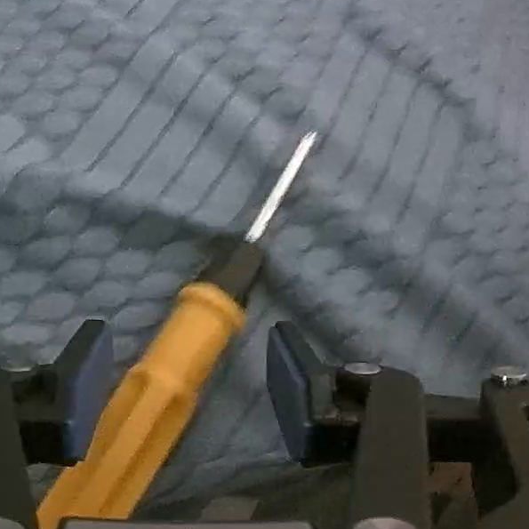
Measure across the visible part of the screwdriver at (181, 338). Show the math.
Physical span ~ 1.7 cm
Edge pixels: (162, 325), (216, 361)
Span in the image = sqrt((216 - 162)**2 + (361 - 325)**2) = 65 px
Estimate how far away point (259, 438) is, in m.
0.168
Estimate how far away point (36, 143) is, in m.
0.203
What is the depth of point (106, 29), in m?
0.229
